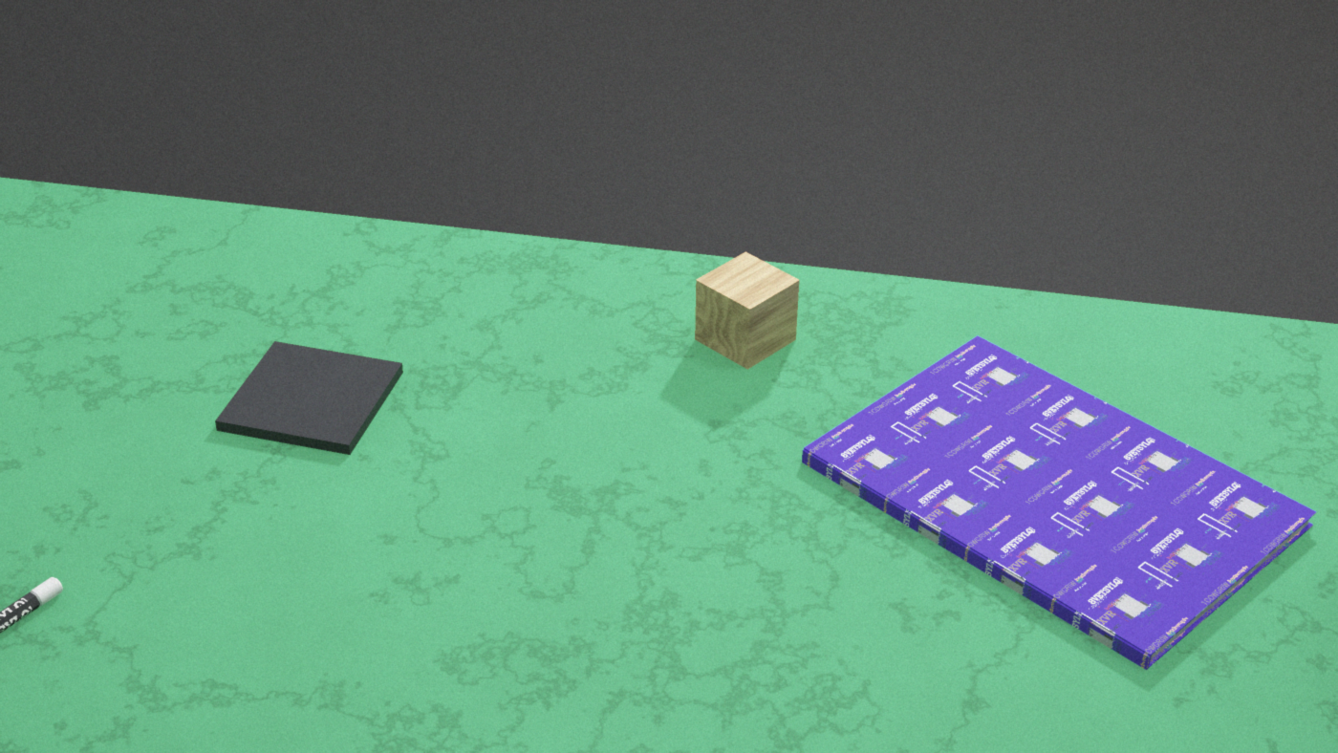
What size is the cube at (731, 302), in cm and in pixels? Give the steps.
Actual span ≈ 6.4 cm
Edge pixels: (696, 284), (795, 336)
Apparent span = √((795 - 696)² + (336 - 284)²) = 112 px
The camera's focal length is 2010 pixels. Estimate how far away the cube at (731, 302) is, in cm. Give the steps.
Depth = focal length · actual span / apparent span = 2010 · 6.4 / 112 = 114.9 cm
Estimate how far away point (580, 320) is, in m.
1.143
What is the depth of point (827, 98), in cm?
271.5
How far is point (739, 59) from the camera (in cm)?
280.5
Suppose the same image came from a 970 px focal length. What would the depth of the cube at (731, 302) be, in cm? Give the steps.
Depth = focal length · actual span / apparent span = 970 · 6.4 / 112 = 55.4 cm
